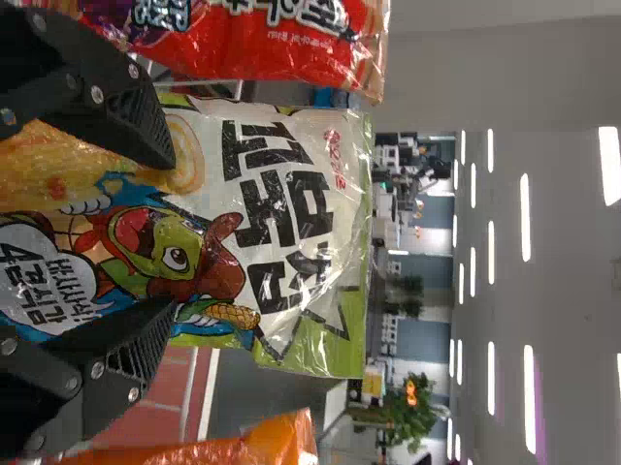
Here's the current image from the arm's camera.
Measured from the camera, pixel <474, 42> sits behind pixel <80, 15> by 132 cm.
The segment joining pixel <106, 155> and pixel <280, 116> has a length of 9 cm.
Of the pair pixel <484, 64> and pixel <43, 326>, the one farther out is pixel <484, 64>.
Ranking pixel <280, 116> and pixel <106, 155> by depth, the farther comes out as pixel <280, 116>.
